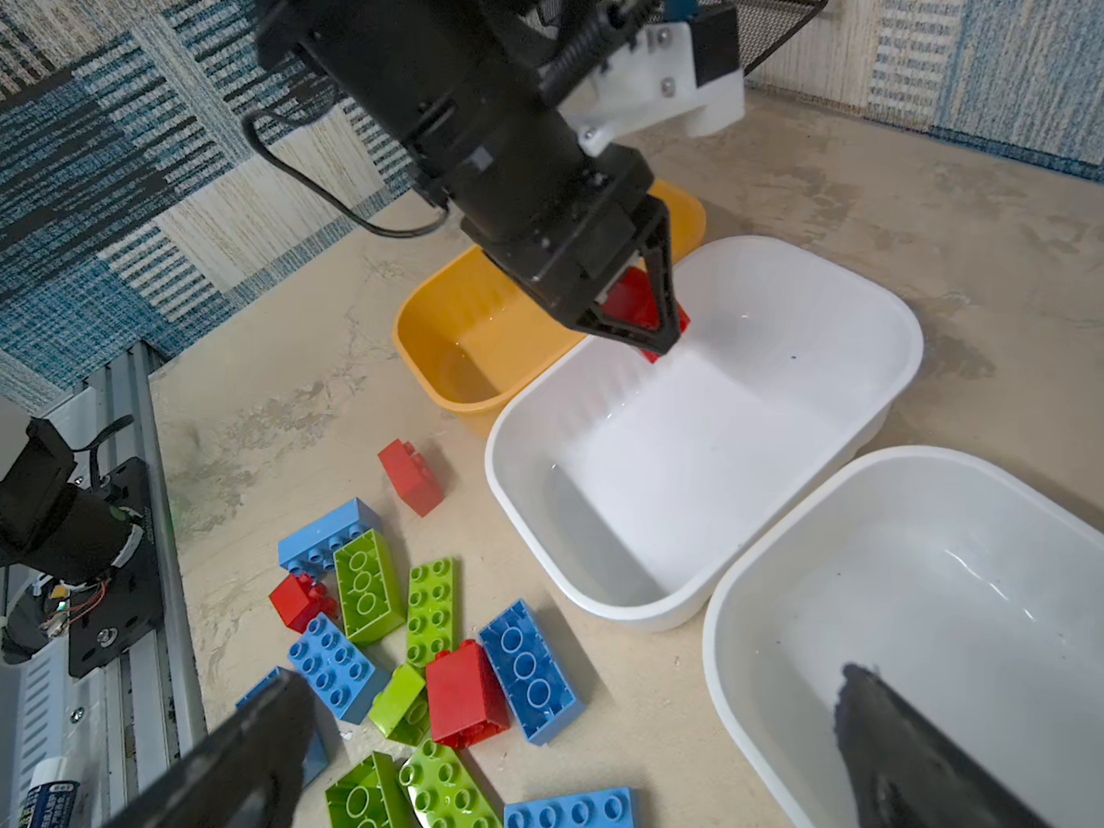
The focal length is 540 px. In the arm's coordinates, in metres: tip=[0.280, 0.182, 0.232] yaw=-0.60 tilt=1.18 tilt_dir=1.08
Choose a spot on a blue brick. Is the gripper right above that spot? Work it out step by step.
Blue brick: pixel (543, 700)
Where the gripper would land: (690, 821)
Error right in the image ~ -0.072 m
Error up in the image ~ 0.052 m
Image right, in the arm's axes = (cos(yaw), sin(yaw)) = (cos(-0.60), sin(-0.60)) = (0.825, -0.565)
Image up, in the arm's axes = (-sin(yaw), cos(yaw)) = (0.565, 0.825)
Move = error right * image right + error up * image up = -0.072 * (0.825, -0.565) + 0.052 * (0.565, 0.825) = (-0.030, 0.084) m
Goal = tip + move = (0.280, 0.182) + (-0.030, 0.084) = (0.250, 0.266) m
Length of the move = sqrt((-0.030)**2 + 0.084**2) = 0.089 m
Lined up (within 0.02 m)? 0.089 >= 0.02, so no
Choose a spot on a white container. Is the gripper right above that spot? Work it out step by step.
White container: pixel (643, 463)
Where the gripper would land: (690, 821)
Error right in the image ~ -0.003 m
Error up in the image ~ 0.186 m
Image right, in the arm's axes = (cos(yaw), sin(yaw)) = (cos(-0.60), sin(-0.60)) = (0.825, -0.565)
Image up, in the arm's axes = (-sin(yaw), cos(yaw)) = (0.565, 0.825)
Move = error right * image right + error up * image up = -0.003 * (0.825, -0.565) + 0.186 * (0.565, 0.825) = (0.103, 0.155) m
Goal = tip + move = (0.280, 0.182) + (0.103, 0.155) = (0.383, 0.337) m
Length of the move = sqrt(0.103**2 + 0.155**2) = 0.186 m
Lined up (within 0.02 m)? 0.186 >= 0.02, so no
